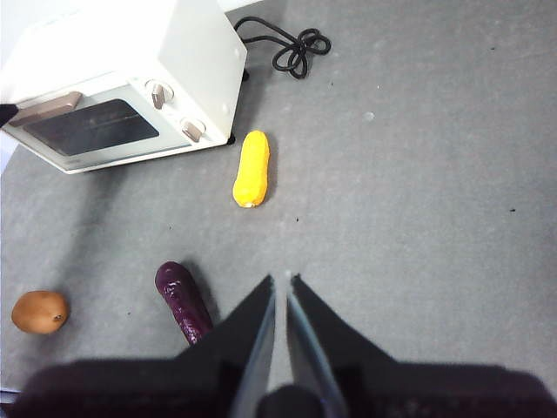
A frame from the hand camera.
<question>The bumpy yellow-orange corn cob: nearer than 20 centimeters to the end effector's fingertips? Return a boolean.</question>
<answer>False</answer>
